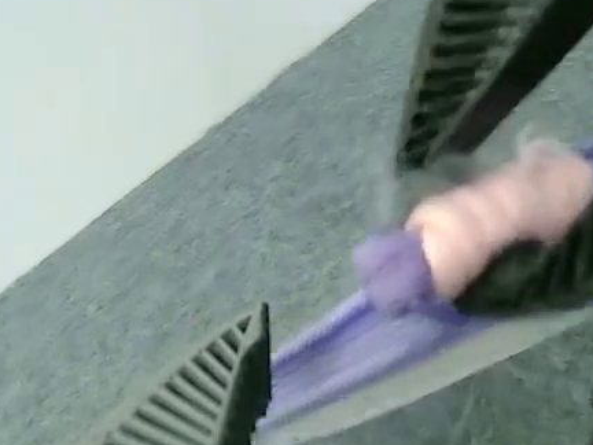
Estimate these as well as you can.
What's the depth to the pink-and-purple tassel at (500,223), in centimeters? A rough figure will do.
11 cm
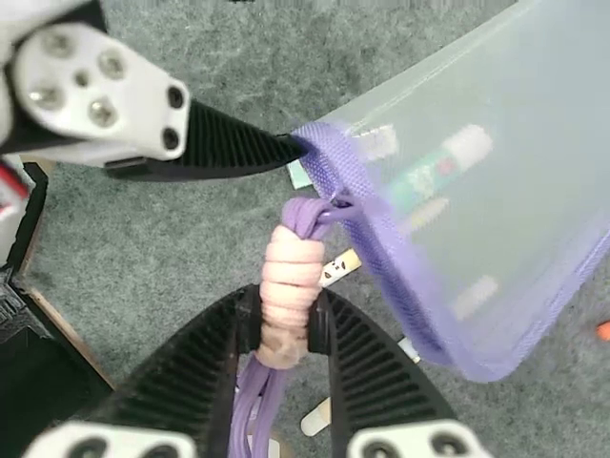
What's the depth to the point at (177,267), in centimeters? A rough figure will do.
24 cm
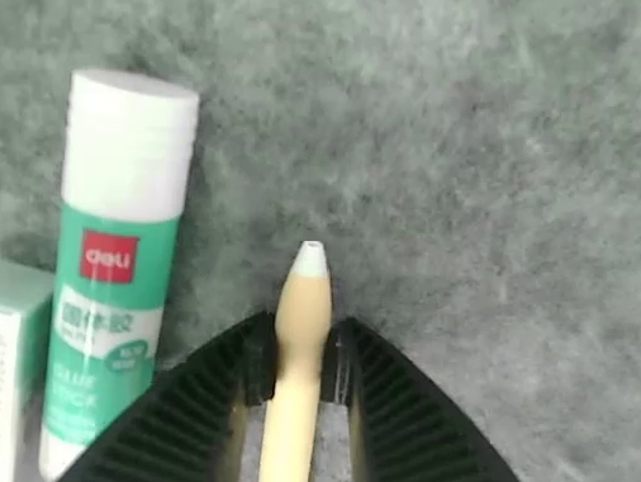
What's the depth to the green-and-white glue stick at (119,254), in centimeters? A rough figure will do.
10 cm
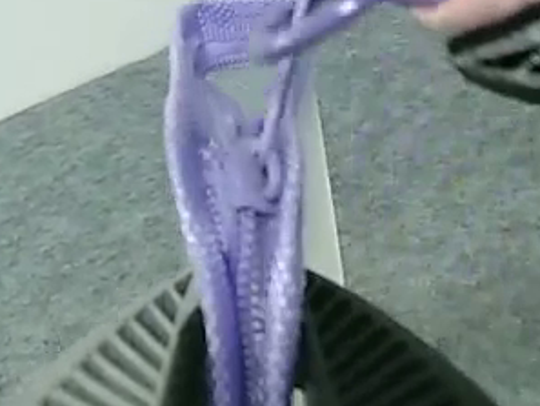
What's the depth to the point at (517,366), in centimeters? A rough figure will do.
35 cm
